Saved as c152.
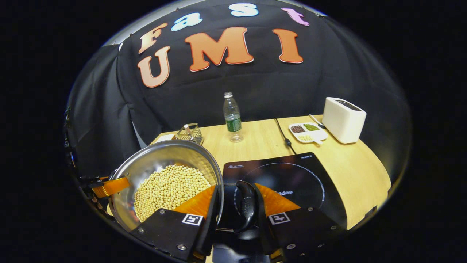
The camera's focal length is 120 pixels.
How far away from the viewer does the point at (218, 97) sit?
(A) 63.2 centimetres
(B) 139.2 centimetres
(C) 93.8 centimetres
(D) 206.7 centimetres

A

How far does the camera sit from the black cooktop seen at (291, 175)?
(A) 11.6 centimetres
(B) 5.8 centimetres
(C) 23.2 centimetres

C

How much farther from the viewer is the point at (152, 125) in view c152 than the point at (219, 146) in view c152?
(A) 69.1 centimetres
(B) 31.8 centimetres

B

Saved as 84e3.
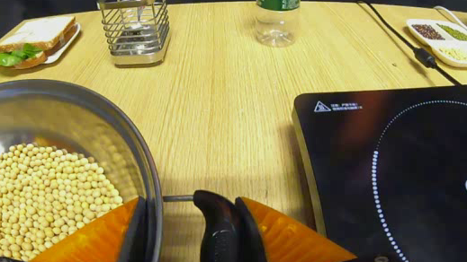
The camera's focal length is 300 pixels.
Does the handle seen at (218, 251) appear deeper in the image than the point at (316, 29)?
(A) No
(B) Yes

A

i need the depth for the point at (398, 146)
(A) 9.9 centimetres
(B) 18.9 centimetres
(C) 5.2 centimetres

B

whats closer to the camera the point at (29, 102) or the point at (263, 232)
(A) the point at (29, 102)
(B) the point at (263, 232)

B

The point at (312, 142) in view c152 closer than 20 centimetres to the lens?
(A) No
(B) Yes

A

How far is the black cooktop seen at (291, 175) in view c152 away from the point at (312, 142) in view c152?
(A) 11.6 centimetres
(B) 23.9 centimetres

B

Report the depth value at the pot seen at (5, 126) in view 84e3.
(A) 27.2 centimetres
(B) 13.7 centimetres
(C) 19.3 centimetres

C

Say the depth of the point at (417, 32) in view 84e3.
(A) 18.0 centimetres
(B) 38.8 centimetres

B

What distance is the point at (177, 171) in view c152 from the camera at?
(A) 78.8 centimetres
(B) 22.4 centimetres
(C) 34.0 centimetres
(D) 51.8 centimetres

B

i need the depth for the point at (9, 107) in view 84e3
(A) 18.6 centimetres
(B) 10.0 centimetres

A

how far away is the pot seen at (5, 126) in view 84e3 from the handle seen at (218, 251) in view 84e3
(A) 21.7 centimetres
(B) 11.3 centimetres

A

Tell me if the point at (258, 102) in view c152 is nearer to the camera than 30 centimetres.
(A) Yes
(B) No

B

